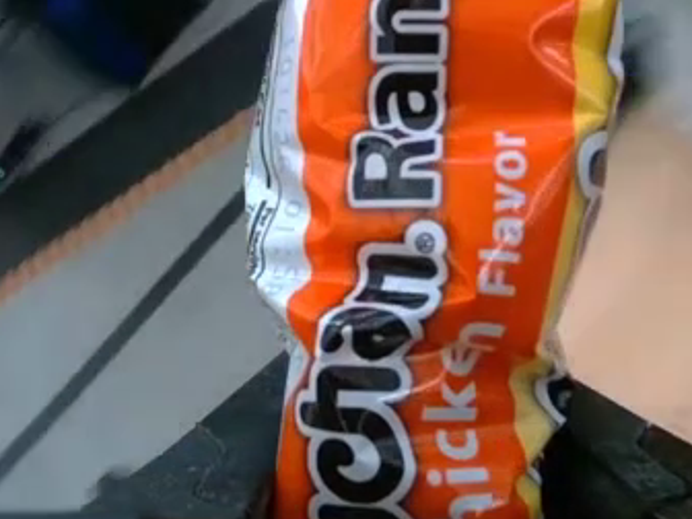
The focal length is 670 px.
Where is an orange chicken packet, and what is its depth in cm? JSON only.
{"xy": [419, 270], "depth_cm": 6.7}
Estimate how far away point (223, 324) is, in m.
1.629
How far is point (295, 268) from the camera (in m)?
0.071
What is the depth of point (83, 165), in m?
2.238
